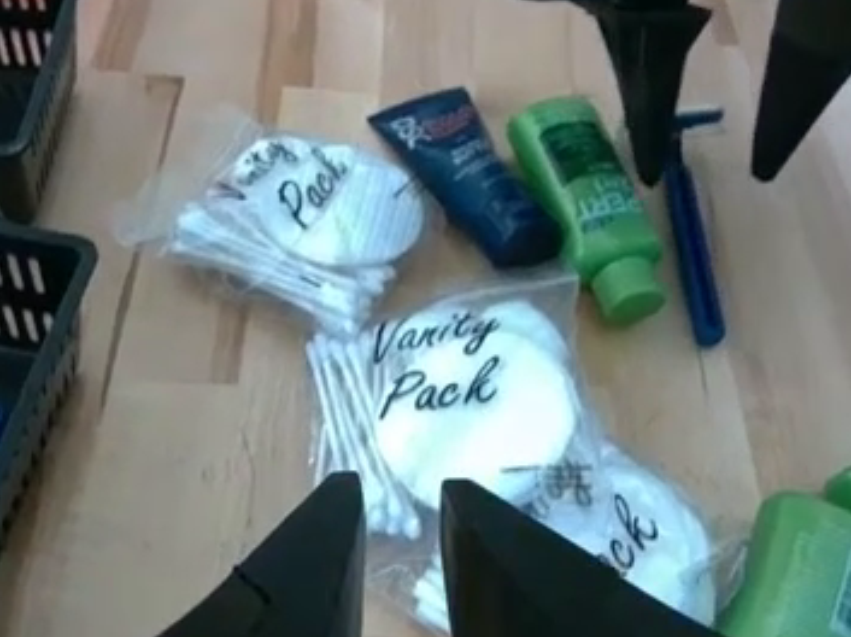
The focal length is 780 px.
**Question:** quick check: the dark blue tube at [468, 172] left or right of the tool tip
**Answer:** Right.

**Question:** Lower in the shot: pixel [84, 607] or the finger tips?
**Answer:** Pixel [84, 607].

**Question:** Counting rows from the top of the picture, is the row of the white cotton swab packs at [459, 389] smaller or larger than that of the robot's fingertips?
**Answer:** Smaller.

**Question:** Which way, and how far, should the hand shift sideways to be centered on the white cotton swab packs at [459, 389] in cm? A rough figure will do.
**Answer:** Right 3 centimetres.

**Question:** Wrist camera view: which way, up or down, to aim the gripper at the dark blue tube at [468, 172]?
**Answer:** Up.

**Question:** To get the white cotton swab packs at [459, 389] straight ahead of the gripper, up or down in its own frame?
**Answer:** Down.

